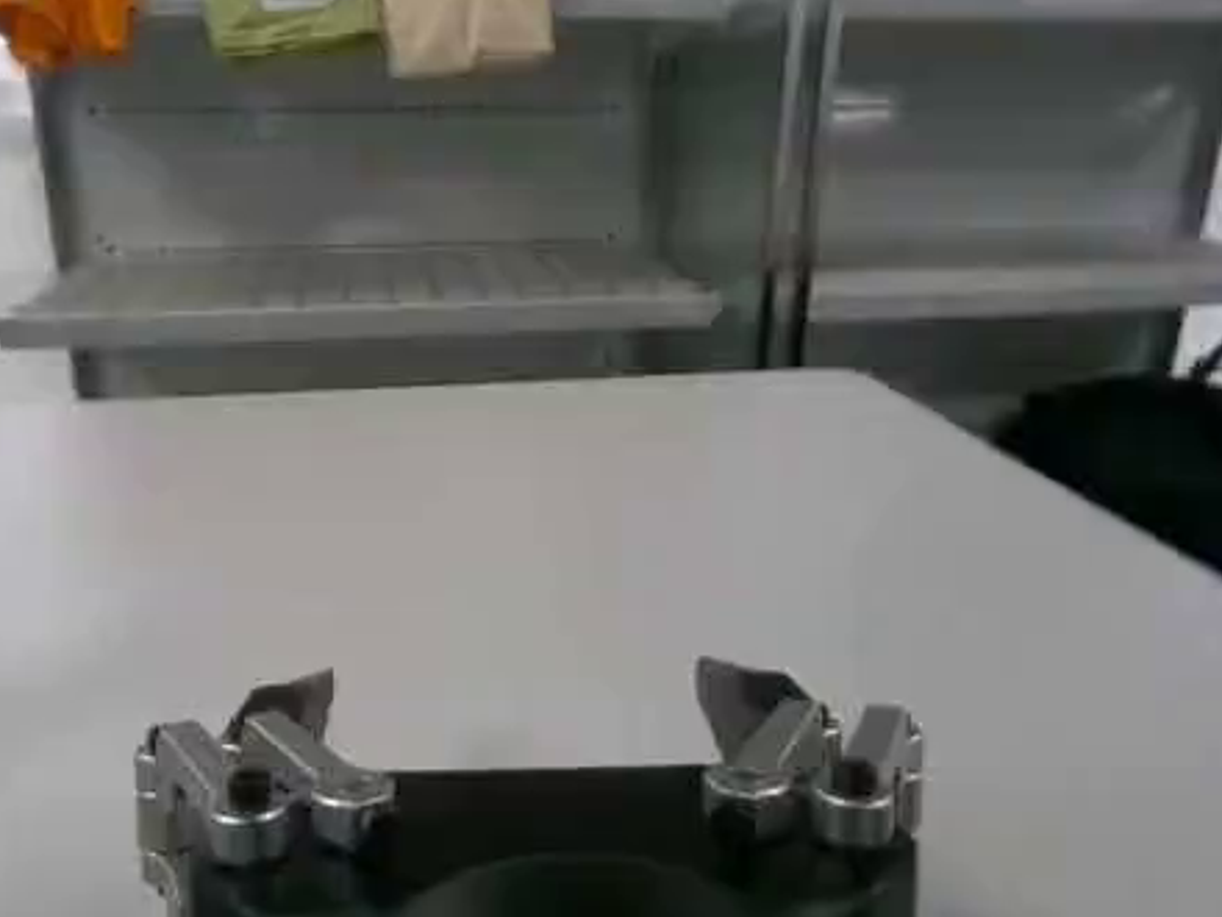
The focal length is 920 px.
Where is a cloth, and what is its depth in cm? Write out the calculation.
Location: (467, 15)
Endpoints: (384, 22), (551, 22)
Apparent span = 551 - 384 = 167 px
Physical span ≈ 18.8 cm
Depth = focal length · physical span / apparent span = 920 · 18.8 / 167 = 103.6 cm
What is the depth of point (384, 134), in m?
1.412
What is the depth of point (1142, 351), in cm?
170.2
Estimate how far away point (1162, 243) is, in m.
1.539
